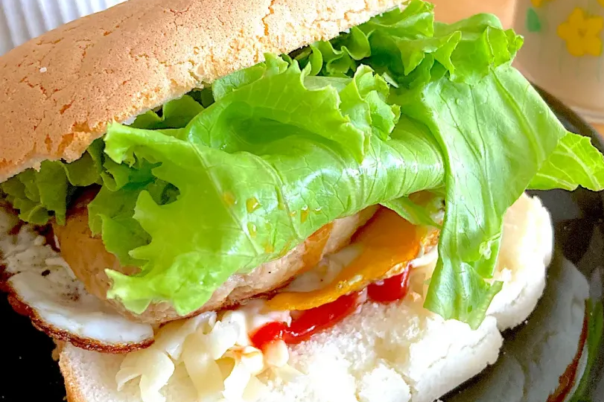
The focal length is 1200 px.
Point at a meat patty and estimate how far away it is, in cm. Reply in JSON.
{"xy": [223, 297], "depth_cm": 31.2}
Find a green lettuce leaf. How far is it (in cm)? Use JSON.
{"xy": [252, 202], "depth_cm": 27.5}
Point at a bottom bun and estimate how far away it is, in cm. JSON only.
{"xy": [303, 395], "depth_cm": 31.0}
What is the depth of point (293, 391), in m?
0.310
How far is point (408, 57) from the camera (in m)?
0.321
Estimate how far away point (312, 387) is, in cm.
31.0
